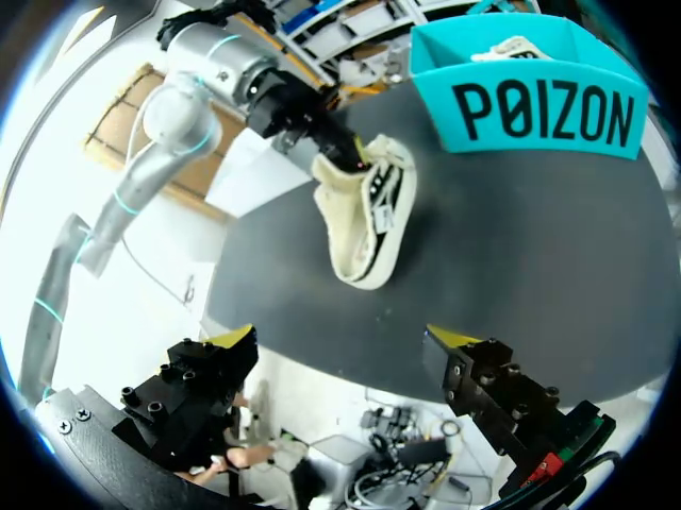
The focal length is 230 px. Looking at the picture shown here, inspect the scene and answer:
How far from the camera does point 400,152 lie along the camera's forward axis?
31.6cm

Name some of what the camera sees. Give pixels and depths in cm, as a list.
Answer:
- shoe (367, 218): 27.5 cm

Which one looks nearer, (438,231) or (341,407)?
(438,231)

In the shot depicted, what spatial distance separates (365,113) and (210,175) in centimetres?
122.7

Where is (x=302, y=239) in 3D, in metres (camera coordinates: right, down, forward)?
(-0.081, -0.025, 0.466)

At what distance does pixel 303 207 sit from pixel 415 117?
0.32m

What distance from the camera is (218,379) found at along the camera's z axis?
0.07 meters

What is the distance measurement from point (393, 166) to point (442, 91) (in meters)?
0.13

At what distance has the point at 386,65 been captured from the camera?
4.470 ft

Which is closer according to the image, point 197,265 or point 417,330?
point 417,330

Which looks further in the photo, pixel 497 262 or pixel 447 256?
pixel 447 256

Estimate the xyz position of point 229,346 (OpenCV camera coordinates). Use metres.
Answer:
(-0.046, 0.039, 0.079)

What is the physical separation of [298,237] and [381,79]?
6.963ft

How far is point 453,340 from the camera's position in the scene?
83 mm

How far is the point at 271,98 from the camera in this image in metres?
0.19

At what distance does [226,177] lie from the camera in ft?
2.34

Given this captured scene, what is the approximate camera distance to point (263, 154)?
0.45 metres

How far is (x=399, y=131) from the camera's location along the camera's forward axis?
0.41m
